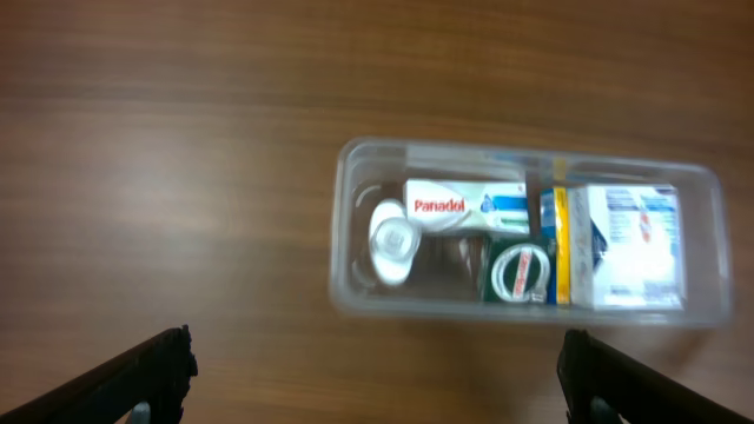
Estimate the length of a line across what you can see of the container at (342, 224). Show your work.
Real span ≈ 43.3 cm
Opposite edges: (332, 224), (728, 246)
Apparent span = √((728 - 332)² + (246 - 224)²) = 397 px
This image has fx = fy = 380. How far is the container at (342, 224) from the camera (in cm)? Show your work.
Distance from the camera = focal length × real span / apparent span = 380 × 43.3 / 397 = 41.4 cm
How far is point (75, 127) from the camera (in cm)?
37.8
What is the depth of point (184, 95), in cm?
39.2
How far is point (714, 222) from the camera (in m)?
0.42
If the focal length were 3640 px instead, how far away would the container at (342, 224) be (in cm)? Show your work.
Distance from the camera = focal length × real span / apparent span = 3640 × 43.3 / 397 = 397.0 cm
